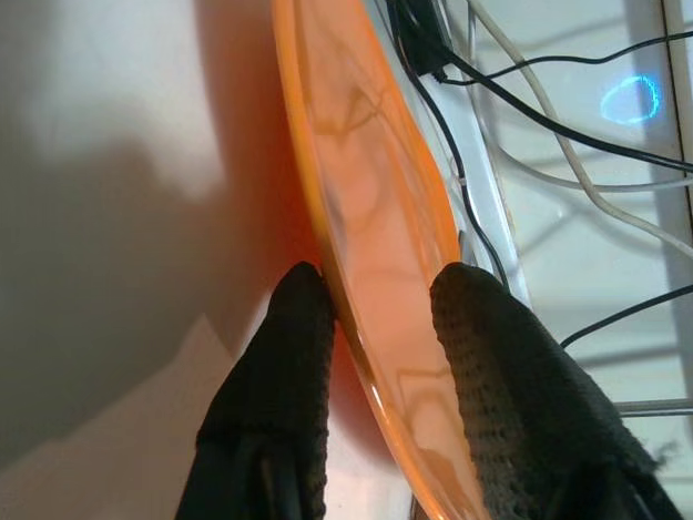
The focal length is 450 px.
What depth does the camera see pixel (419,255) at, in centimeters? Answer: 21.9 centimeters
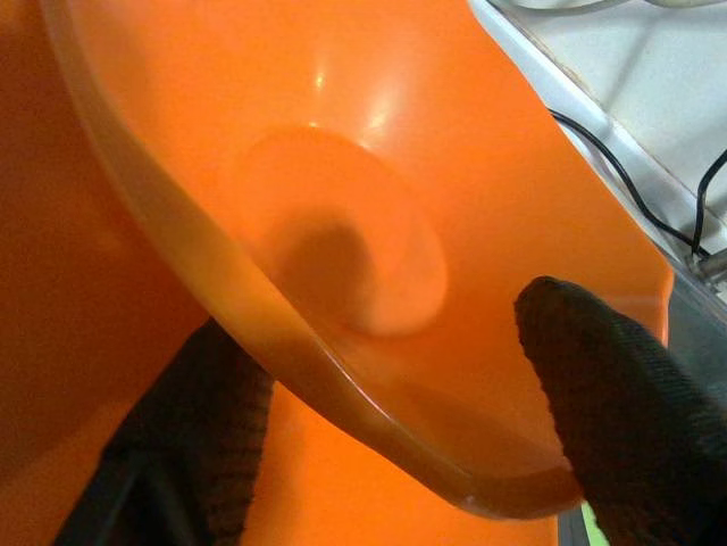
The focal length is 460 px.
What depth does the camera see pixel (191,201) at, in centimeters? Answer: 6.5 centimeters
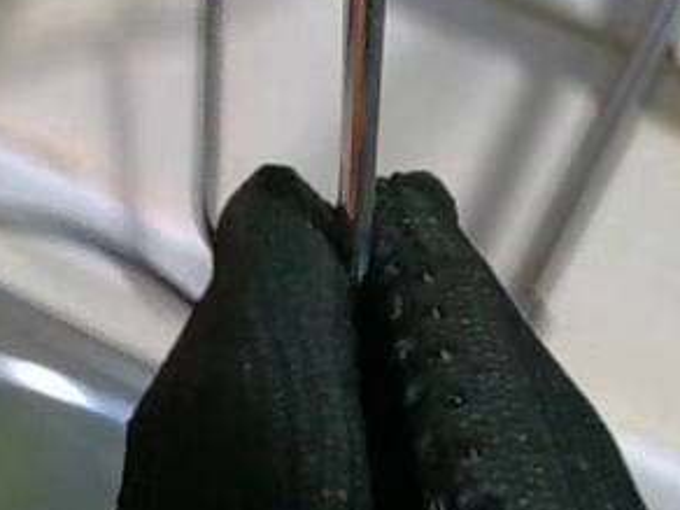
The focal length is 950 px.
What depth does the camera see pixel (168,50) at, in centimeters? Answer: 44.6 centimeters
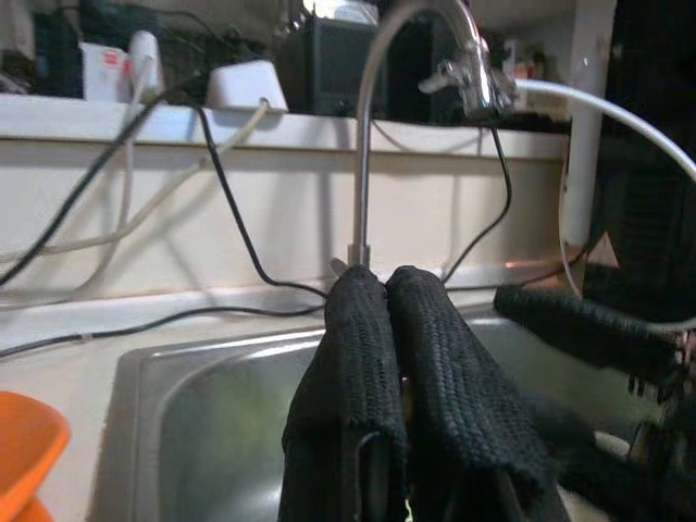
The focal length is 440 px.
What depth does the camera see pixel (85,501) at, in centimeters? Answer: 24.5 centimeters
